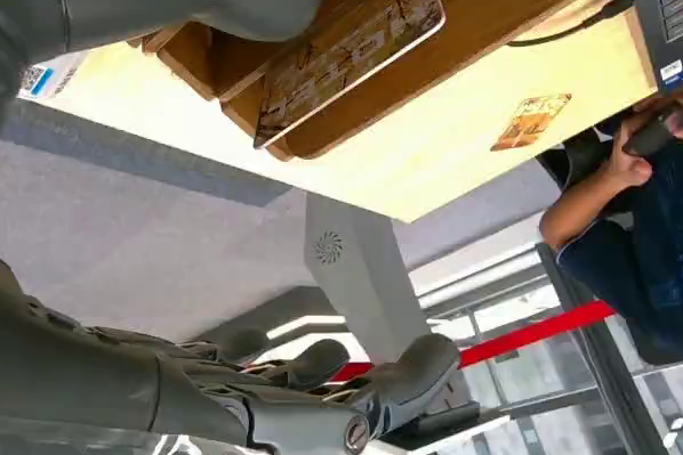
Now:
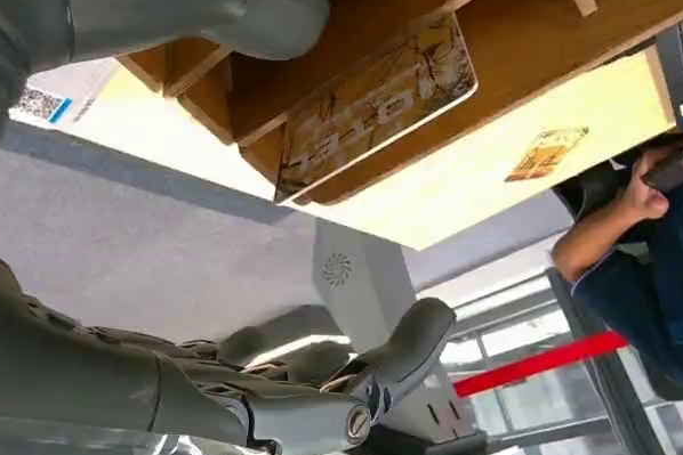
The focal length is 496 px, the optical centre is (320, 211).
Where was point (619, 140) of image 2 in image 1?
[602, 107]
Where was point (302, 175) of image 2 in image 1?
[279, 119]
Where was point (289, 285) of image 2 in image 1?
[282, 267]
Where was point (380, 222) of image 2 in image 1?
[368, 194]
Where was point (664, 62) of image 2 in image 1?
[644, 24]
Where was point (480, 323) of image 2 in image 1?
[472, 299]
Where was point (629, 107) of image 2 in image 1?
[610, 71]
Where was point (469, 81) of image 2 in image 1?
[437, 16]
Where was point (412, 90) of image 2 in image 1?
[384, 31]
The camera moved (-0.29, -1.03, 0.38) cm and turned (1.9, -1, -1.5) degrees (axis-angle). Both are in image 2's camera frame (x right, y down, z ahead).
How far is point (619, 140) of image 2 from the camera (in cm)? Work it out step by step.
In image 1: (602, 107)
Lens distortion: small
Without the rotation = (602, 107) rotated by (-1.9, 1, 1.5) degrees = (614, 131)
Shift in y = 131 - 140 = -9 px, too small to triangulate
Depth ~ 46.7 cm
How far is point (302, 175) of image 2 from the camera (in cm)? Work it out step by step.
In image 1: (279, 119)
Lens distortion: small
Without the rotation = (279, 119) rotated by (-1.9, 1, 1.5) degrees = (290, 135)
Shift in y = 135 - 175 = -40 px
Pixels from centre = 135 - 211 = -76 px
Depth = (focal length * move down - pixels from centre * move ahead) / shift = (496 * (-1.03) - (-76) * 0.38) / (-40) = (-510.88 - (-28.88)) / (-40) = -482 / (-40) = 12.1 cm
